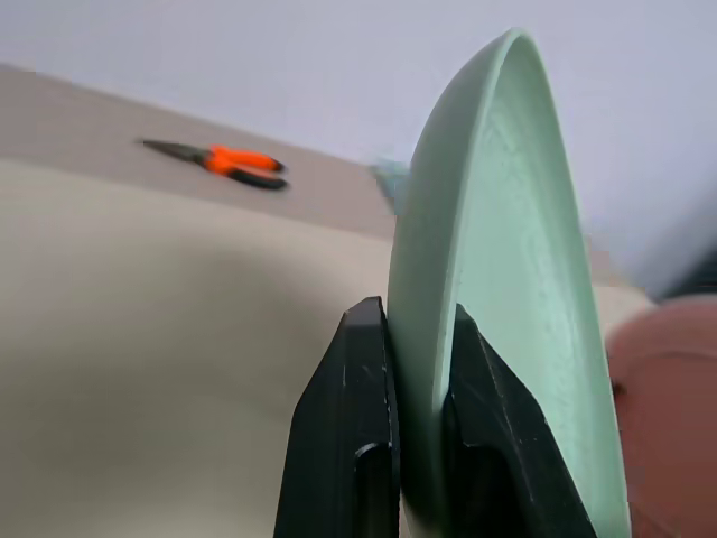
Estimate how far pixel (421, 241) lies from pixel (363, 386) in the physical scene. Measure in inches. Best guess: 1.0in.
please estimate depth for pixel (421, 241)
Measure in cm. Approximately 7.4cm.
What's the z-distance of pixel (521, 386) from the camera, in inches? About 2.6in.
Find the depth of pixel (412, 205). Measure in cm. 8.0cm, roughly.
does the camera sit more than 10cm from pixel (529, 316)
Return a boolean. true
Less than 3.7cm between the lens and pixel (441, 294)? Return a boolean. false
